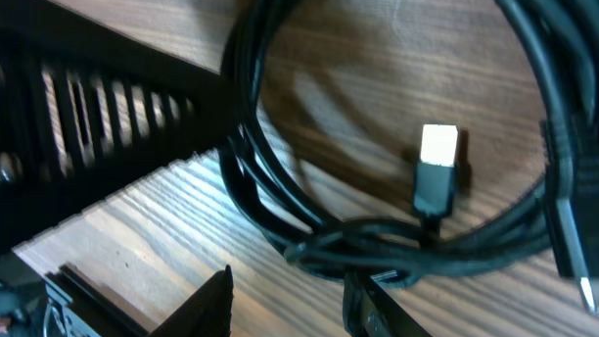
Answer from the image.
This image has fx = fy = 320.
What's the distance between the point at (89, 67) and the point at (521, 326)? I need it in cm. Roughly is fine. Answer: 17 cm
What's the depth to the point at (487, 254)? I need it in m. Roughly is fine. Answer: 0.10 m
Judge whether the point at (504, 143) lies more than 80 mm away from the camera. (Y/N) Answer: Y
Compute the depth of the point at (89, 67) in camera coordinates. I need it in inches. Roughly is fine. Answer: 3 in
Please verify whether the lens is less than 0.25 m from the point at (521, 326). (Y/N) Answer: Y
